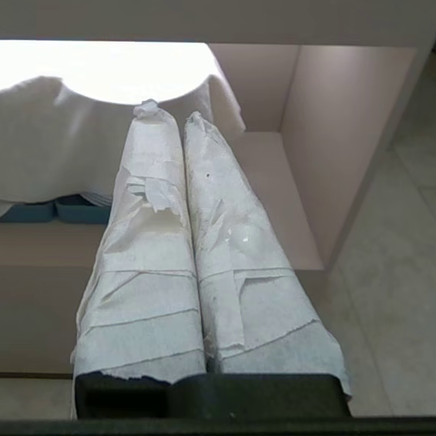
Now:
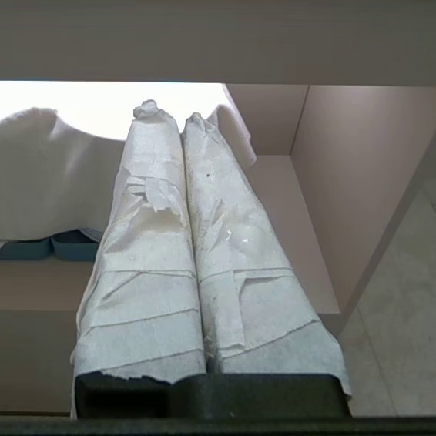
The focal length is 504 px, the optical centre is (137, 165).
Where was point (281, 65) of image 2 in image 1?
[261, 26]
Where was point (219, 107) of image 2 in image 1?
[210, 77]
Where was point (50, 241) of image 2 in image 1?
[54, 204]
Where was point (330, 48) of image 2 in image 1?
[304, 10]
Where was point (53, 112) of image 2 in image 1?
[58, 79]
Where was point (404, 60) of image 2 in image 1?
[369, 21]
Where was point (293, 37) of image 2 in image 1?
out of view
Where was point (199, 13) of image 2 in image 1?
out of view
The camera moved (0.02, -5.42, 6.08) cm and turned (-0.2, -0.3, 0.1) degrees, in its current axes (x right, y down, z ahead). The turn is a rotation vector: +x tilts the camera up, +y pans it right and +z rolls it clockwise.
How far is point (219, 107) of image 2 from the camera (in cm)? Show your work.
Match in image 1: (210, 77)
Lens distortion: small
Corrected for the turn = (210, 77) rotated by (0.2, 0.3, -0.1) degrees = (213, 75)
Parallax in y = 75 - 107 = -32 px
Pixels from centre = 75 - 165 = -90 px
Depth = (focal length * move down - pixels from centre * move ahead) / parallax = (504 * (-5.42) - (-90) * 6.08) / (-32) = (-2731.68 - (-547.2)) / (-32) = -2184.48 / (-32) = 68.3 cm
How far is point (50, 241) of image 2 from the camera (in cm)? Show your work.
Match in image 1: (54, 204)
Lens distortion: small
Corrected for the turn = (54, 204) rotated by (0.2, 0.3, -0.1) degrees = (57, 202)
Parallax in y = 202 - 241 = -39 px
Pixels from centre = 202 - 165 = 37 px
Depth = (focal length * move down - pixels from centre * move ahead) / parallax = (504 * (-5.42) - 37 * 6.08) / (-39) = (-2731.68 - 224.96) / (-39) = -2956.64 / (-39) = 75.8 cm
